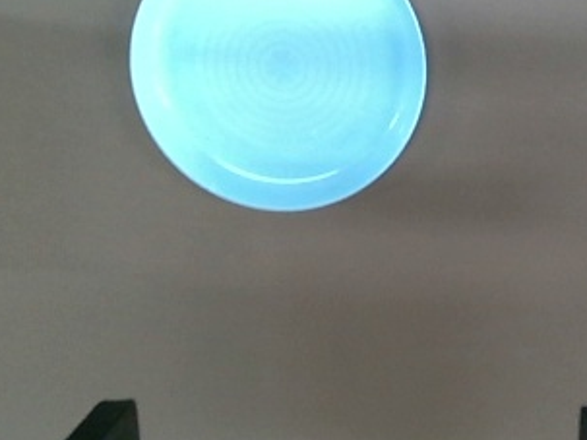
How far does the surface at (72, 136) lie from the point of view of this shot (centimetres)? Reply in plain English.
About 52.9 centimetres from the camera.

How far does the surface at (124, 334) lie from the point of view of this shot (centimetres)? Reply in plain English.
About 57.9 centimetres from the camera.

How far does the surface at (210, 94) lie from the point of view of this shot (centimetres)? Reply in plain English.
About 50.2 centimetres from the camera.

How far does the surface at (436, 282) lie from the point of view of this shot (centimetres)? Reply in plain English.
About 52.8 centimetres from the camera.

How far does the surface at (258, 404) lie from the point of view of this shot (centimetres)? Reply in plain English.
About 58.5 centimetres from the camera.

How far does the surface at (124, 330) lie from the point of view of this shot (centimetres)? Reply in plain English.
About 57.8 centimetres from the camera.

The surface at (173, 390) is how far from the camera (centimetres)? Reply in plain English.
It's about 59.1 centimetres away.

